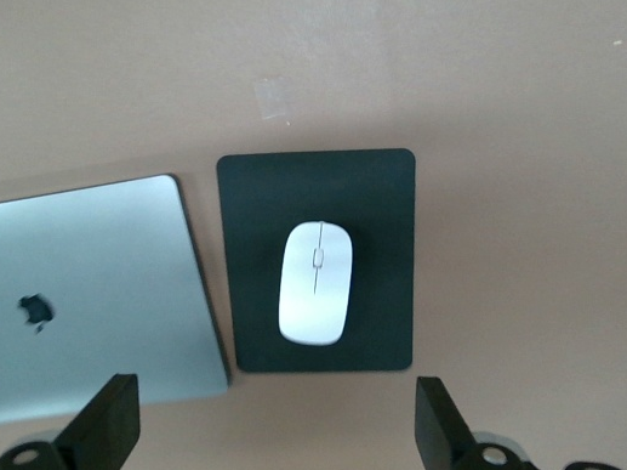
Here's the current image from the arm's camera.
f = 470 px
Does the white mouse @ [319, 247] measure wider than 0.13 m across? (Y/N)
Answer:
N
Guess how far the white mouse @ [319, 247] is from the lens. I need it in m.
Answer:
0.391 m
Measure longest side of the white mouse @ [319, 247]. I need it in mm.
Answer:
111 mm
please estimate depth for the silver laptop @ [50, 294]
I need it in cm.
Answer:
41.2 cm
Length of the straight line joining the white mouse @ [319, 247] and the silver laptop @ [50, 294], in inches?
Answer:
9.5 in
